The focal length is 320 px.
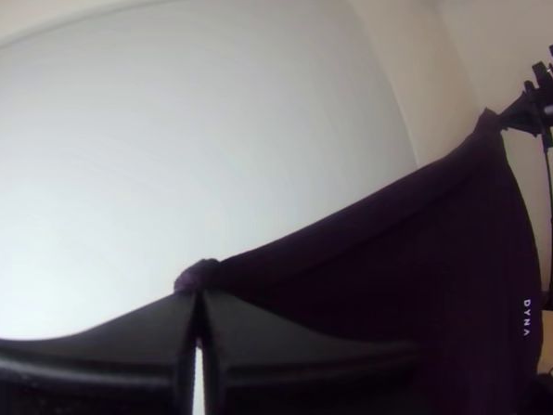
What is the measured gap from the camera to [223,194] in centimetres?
85.4

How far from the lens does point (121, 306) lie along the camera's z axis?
0.718m

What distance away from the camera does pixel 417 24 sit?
1345 mm

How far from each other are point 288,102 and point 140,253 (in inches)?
24.48

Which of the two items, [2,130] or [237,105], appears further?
[237,105]

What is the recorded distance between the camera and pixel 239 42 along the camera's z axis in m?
0.895

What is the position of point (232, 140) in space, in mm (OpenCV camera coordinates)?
(-119, -186, 872)

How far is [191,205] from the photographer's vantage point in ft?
2.668

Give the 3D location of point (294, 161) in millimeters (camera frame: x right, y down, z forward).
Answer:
(57, -138, 958)

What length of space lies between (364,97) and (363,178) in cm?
30.6

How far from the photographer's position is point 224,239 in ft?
2.780

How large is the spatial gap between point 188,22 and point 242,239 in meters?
0.662

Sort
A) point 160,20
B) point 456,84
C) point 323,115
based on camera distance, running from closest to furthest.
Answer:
point 160,20 → point 323,115 → point 456,84

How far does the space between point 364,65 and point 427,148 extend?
0.449m

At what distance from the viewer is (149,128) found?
2.525ft

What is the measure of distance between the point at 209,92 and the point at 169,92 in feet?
0.373

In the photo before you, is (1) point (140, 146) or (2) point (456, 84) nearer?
(1) point (140, 146)

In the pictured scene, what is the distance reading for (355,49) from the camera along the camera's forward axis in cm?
111.7

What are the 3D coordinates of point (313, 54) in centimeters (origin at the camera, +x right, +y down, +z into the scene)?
(15.0, -52.1, 101.8)

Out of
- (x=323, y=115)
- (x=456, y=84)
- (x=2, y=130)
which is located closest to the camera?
(x=2, y=130)

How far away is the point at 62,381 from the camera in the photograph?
0.033 meters

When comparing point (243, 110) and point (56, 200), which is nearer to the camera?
point (56, 200)

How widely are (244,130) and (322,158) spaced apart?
270 mm
